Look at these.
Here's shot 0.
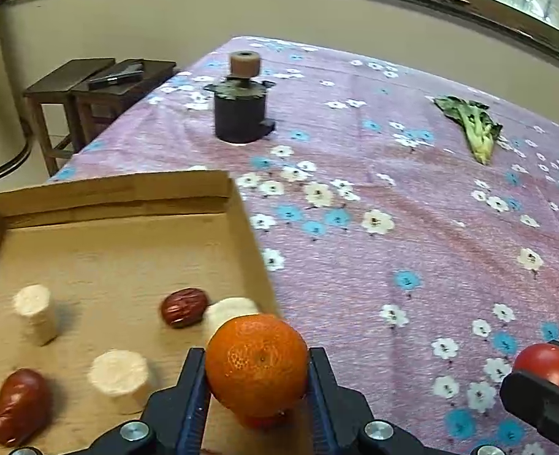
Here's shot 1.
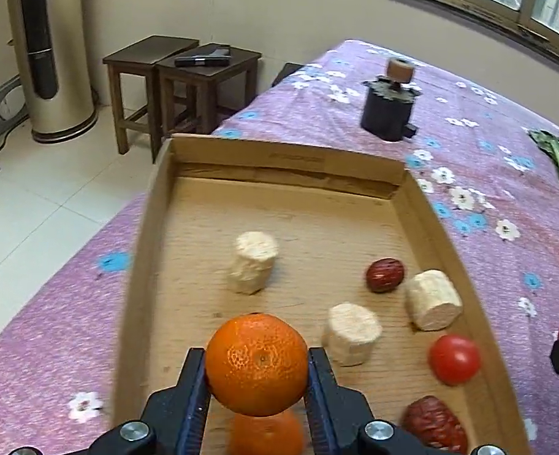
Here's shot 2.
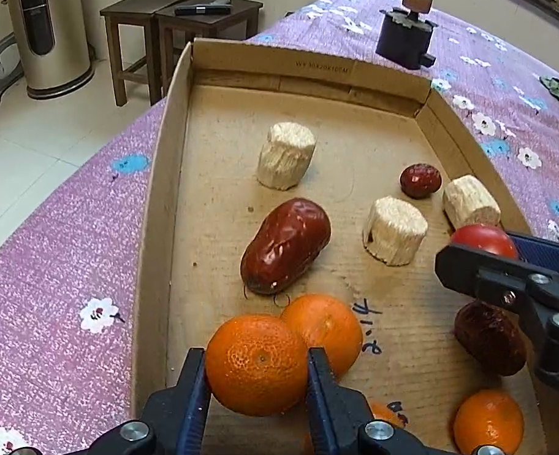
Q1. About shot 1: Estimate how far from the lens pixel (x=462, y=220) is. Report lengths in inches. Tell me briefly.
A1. Measured from the camera, pixel (x=462, y=220) is 13.2 inches away.

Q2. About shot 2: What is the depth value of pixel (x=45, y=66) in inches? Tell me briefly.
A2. From the lens, pixel (x=45, y=66) is about 57.5 inches away.

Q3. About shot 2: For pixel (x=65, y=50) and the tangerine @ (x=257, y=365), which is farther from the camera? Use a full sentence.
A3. Comparing the tangerine @ (x=257, y=365) and pixel (x=65, y=50), the more distant object is pixel (x=65, y=50).

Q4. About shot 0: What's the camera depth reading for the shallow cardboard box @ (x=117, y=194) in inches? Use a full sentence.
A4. The z-distance from the camera to the shallow cardboard box @ (x=117, y=194) is 10.7 inches.

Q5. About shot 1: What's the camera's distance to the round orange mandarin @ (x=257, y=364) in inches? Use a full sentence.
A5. Looking through the camera, the round orange mandarin @ (x=257, y=364) is about 3.9 inches away.

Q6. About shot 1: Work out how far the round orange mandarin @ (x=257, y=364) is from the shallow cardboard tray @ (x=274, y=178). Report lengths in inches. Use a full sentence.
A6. The segment joining the round orange mandarin @ (x=257, y=364) and the shallow cardboard tray @ (x=274, y=178) has a length of 8.9 inches.

